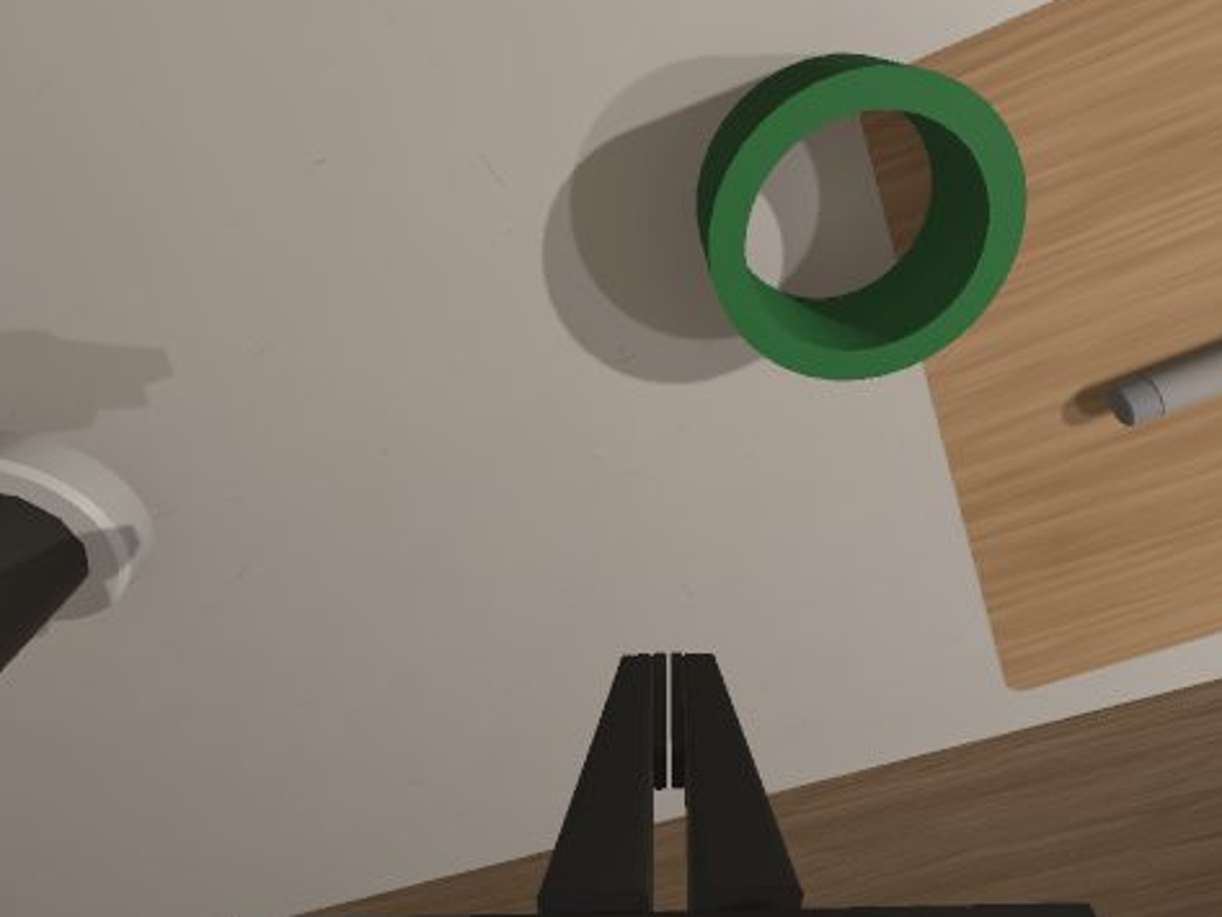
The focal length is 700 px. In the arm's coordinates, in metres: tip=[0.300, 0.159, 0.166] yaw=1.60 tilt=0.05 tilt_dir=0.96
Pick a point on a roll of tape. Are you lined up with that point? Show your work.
Roll of tape: pixel (939, 254)
Going straight down, the gripper lands at: (647, 300)
Offset right in the picture ≈ 0.104 m
Offset up in the picture ≈ 0.024 m
Picture right, in the arm's axes = (cos(yaw), sin(yaw)) = (cos(1.60), sin(1.60)) = (-0.029, 1.000)
Picture up, in the arm's axes = (-sin(yaw), cos(yaw)) = (-1.000, -0.029)
Move = offset right · picture right + offset up · picture up = 0.104 · (-0.029, 1.000) + 0.024 · (-1.000, -0.029) = (-0.027, 0.103) m
New position = tip + move = (0.300, 0.159) + (-0.027, 0.103) = (0.273, 0.262) m
Distance to move = √((-0.027)² + 0.103²) = 0.106 m
Lined up (within 0.02 m)? 0.106 ≥ 0.02, so no
